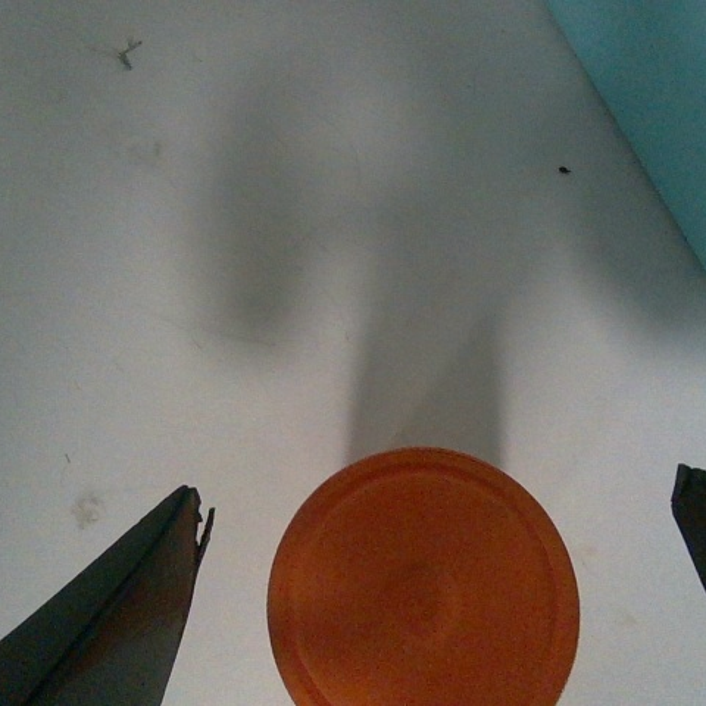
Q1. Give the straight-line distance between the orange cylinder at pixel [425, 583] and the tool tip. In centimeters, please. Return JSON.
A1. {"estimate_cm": 2}

